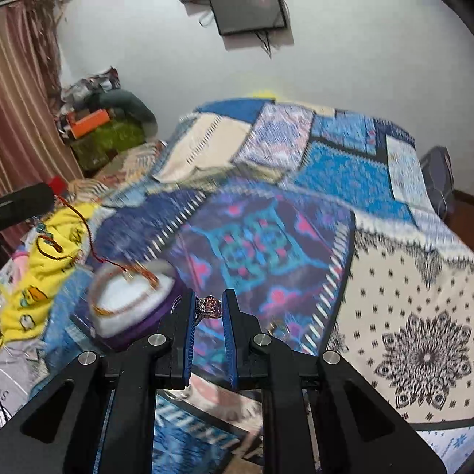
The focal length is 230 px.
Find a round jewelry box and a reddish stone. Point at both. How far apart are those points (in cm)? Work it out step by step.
Round jewelry box: at (135, 303), depth ≈ 19.9 cm
Reddish stone: at (210, 307), depth ≈ 12.9 cm
Difference across the image ≈ 7.0 cm
Depth difference = 19.9 - 12.9 = 7.0 cm
Total distance = √(difference across the image² + depth difference²) = √(7.0² + 7.0²) = 9.9 cm
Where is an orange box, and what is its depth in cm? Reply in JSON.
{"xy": [90, 122], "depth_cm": 125.6}
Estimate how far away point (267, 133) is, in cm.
56.8
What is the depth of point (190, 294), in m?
0.110
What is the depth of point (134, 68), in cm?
128.2
